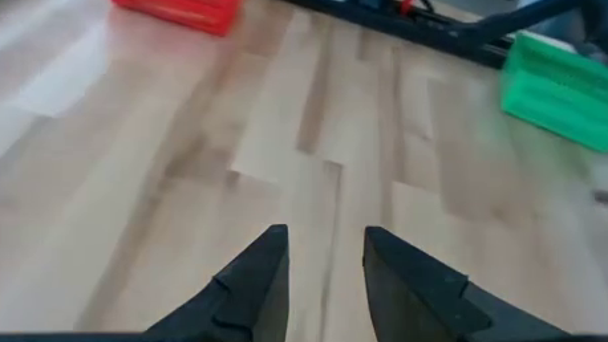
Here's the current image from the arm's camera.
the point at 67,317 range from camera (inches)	8.6
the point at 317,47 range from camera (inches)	19.3
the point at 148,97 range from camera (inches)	14.0
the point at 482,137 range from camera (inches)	17.7
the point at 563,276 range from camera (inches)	13.4
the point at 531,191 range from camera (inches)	15.9
